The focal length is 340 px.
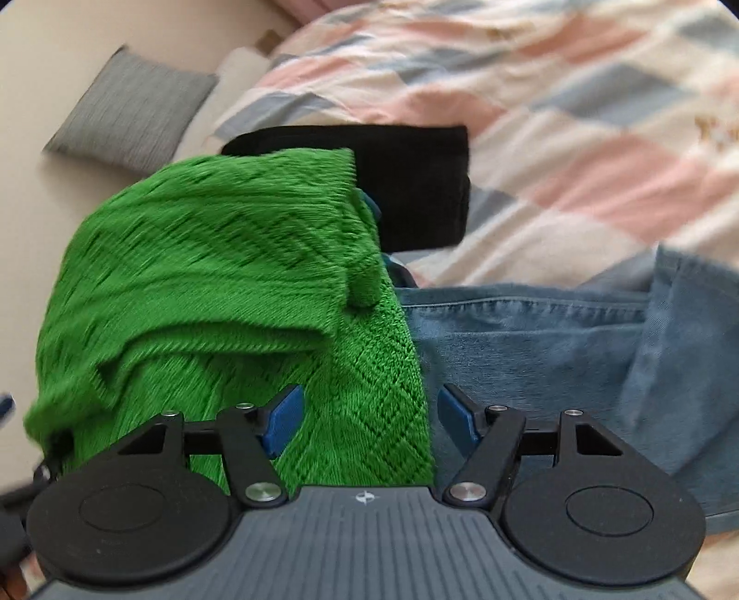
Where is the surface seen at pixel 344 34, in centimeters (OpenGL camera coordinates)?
(-4.9, 58.3, -54.7)

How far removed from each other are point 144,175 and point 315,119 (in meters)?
0.610

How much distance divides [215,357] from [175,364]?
2.8 cm

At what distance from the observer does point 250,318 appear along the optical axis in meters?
0.216

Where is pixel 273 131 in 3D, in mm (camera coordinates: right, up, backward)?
(-120, 231, -383)

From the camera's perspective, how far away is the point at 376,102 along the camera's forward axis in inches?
15.63

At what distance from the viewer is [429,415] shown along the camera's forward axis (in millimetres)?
229

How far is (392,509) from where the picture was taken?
0.054m

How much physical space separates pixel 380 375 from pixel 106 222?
24.1 centimetres

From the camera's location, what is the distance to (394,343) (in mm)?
254

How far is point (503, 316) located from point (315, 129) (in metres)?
0.314

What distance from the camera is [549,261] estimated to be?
0.247m

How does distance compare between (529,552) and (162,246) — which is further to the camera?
(162,246)

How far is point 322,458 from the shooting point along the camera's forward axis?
22.9 centimetres

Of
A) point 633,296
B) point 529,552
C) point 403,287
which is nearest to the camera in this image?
point 529,552

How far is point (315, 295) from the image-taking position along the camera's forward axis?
0.236 meters

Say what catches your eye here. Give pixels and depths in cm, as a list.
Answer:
- black garment (416, 184): 35.7 cm
- bed (577, 152): 26.2 cm

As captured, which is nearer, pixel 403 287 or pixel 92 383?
pixel 92 383
